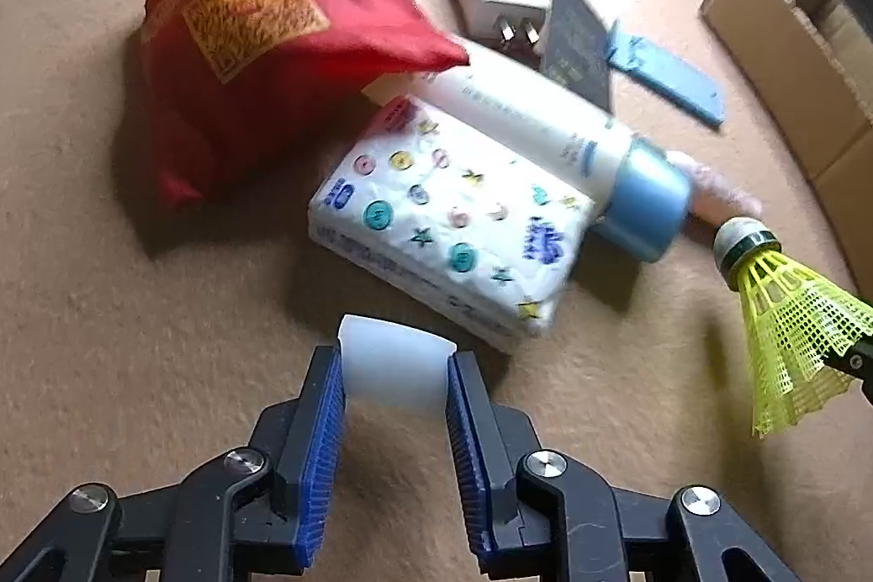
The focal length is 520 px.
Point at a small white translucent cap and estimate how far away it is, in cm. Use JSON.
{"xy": [392, 340], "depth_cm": 11.9}
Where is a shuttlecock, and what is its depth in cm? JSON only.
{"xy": [787, 319], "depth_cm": 12.8}
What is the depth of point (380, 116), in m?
0.155
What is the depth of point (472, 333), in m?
0.154
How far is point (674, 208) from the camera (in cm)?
16.0
